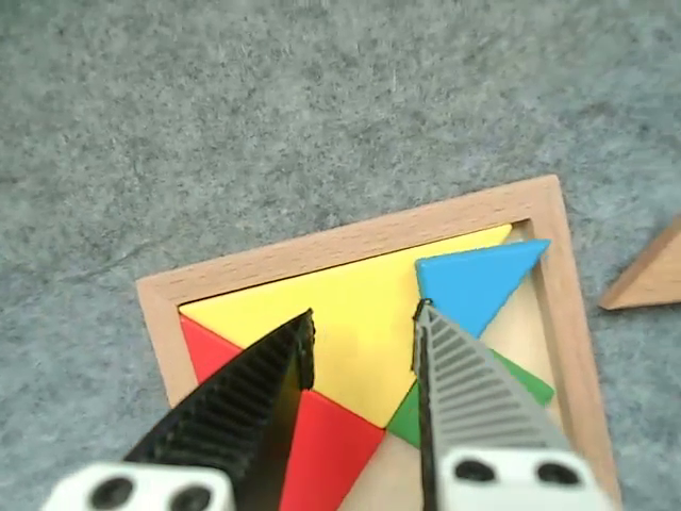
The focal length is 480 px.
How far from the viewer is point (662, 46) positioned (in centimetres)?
13.4

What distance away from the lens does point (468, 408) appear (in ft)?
0.290

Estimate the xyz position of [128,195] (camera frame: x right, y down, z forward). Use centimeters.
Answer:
(-6.2, -1.8, 14.2)

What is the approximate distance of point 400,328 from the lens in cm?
13.5

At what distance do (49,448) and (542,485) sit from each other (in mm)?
148

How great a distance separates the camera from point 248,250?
13.5 centimetres

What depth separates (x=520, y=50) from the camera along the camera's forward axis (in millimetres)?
136

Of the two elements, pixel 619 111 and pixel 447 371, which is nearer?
pixel 447 371

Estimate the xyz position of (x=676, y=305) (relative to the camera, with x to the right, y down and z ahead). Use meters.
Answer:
(0.100, 0.015, 0.143)

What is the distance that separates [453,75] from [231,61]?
6.3cm

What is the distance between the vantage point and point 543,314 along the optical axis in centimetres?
13.8

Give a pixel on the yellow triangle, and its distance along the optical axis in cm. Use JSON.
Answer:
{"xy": [351, 320], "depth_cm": 13.5}

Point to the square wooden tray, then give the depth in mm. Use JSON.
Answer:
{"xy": [351, 243], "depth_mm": 133}

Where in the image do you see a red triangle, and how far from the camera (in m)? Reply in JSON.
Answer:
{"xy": [331, 435], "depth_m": 0.139}

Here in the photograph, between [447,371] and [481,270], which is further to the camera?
[481,270]

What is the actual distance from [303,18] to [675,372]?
15.1 cm

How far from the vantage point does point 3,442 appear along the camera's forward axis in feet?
0.497

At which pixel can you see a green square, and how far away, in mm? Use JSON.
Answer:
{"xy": [411, 422], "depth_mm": 137}

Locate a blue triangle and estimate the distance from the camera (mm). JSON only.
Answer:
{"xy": [474, 282], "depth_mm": 127}

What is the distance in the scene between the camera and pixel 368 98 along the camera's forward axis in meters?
0.138

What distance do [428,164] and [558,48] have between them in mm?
48

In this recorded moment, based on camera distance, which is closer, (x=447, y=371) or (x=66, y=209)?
(x=447, y=371)
